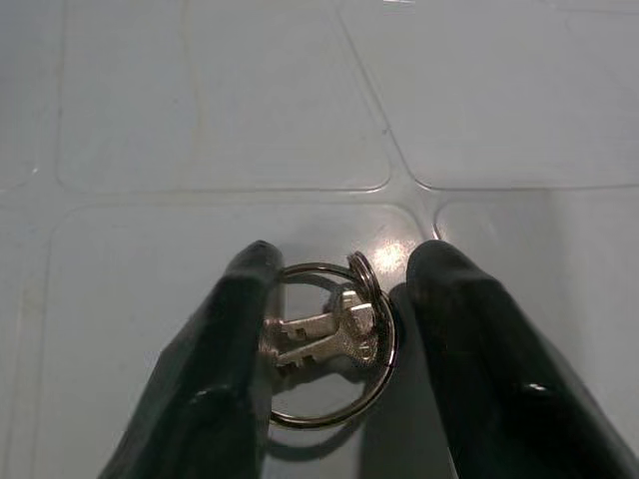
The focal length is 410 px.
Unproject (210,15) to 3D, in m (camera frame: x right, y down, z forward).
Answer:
(-0.042, -0.086, 0.160)

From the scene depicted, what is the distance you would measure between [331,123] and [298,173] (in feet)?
0.084

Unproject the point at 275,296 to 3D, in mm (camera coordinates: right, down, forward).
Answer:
(-10, 14, 92)

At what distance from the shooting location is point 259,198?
0.117 m

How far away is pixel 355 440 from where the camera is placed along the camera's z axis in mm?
90

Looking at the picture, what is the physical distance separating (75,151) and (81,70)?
3.6cm

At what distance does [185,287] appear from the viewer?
0.100m

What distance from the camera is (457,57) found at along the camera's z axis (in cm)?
16.6

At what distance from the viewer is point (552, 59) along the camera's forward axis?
17.4 cm

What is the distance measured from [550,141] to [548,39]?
6.7 cm

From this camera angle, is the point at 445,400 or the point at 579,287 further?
the point at 579,287

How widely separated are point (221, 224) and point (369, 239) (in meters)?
0.041

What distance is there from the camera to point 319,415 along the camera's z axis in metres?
0.092

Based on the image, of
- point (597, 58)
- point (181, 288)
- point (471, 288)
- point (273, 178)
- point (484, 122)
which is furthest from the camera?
point (597, 58)

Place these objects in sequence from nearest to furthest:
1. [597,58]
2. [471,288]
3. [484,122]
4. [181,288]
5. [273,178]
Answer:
[471,288] < [181,288] < [273,178] < [484,122] < [597,58]

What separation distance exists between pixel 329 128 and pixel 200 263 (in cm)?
6.4

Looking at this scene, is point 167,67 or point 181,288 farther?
point 167,67

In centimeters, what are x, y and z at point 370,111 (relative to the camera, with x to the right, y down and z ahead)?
(1.9, -4.3, 14.3)

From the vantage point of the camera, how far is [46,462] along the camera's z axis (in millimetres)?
80

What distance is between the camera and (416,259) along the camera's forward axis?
0.102 metres

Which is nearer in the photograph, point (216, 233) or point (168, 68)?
point (216, 233)

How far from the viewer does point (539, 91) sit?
0.161 meters

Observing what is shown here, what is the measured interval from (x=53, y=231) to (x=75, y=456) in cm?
5.4
